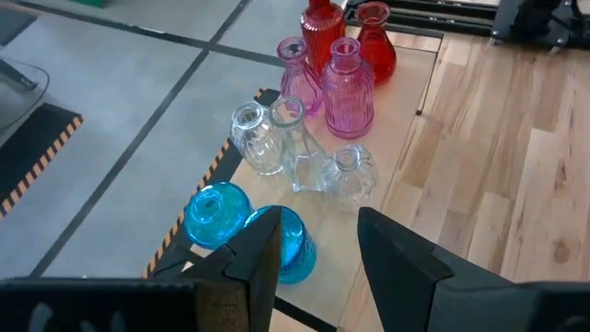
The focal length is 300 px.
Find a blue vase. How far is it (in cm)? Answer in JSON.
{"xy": [218, 210], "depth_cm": 28.6}
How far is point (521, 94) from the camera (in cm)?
54.4
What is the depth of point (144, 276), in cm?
139.8
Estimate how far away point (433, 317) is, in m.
0.061
